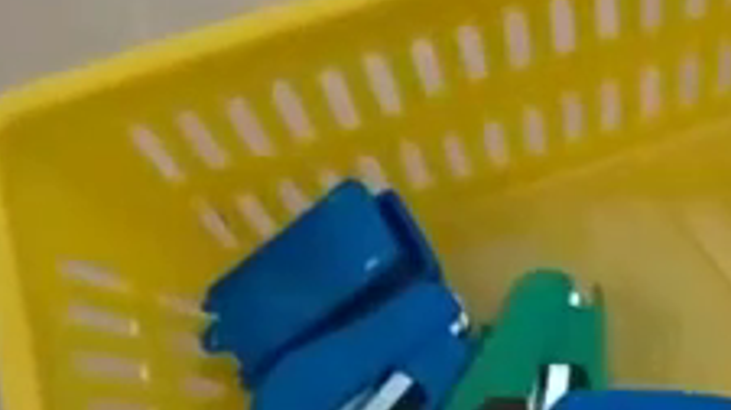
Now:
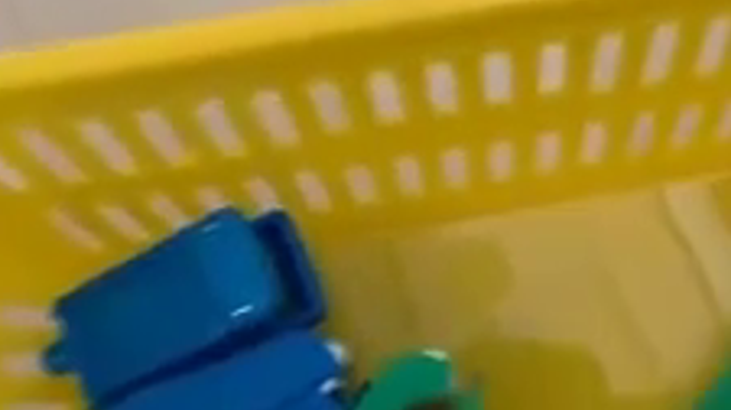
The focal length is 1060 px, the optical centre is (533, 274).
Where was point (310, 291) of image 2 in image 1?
[423, 251]
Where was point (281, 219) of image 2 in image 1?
[390, 196]
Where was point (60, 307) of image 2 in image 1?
[214, 292]
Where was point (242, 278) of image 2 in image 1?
[368, 235]
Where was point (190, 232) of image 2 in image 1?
[318, 206]
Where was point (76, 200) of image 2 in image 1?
[219, 189]
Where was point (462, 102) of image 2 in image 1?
[535, 53]
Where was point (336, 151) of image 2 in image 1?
[433, 116]
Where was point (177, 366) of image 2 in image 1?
[319, 323]
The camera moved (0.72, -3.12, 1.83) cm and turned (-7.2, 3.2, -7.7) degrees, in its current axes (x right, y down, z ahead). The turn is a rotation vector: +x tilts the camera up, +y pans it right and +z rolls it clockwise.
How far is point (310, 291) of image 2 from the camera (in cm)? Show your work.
Match in image 1: (423, 251)
Lens distortion: small
Without the rotation = (423, 251) rotated by (7.2, -3.2, 7.7) degrees = (374, 97)
Disparity in y = 97 − 291 = -194 px
Pixels from centre = 97 − 274 = -177 px
Depth = (focal length × move down − pixels from centre × move ahead) / disparity = (1060 × (-3.12) − (-177) × 1.83) / (-194) = (-3307.2 − (-323.91)) / (-194) = -2983.29 / (-194) = 15.4 cm
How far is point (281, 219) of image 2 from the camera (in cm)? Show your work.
Match in image 1: (390, 196)
Lens distortion: small
Without the rotation = (390, 196) rotated by (7.2, -3.2, 7.7) degrees = (347, 36)
Disparity in y = 36 − 219 = -183 px
Pixels from centre = 36 − 274 = -238 px
Depth = (focal length × move down − pixels from centre × move ahead) / disparity = (1060 × (-3.12) − (-238) × 1.83) / (-183) = (-3307.2 − (-435.54)) / (-183) = -2871.66 / (-183) = 15.7 cm
